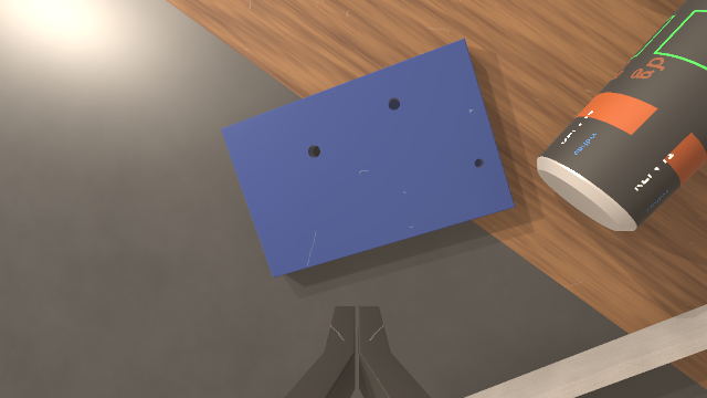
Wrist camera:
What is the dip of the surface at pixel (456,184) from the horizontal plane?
0 deg
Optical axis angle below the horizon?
79 deg
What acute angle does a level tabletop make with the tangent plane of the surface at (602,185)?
15 deg
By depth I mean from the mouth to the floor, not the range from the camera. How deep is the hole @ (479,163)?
0.9 centimetres
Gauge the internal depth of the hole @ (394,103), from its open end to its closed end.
0.8 centimetres
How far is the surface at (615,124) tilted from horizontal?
43 deg
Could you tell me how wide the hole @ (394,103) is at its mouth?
0.6 centimetres
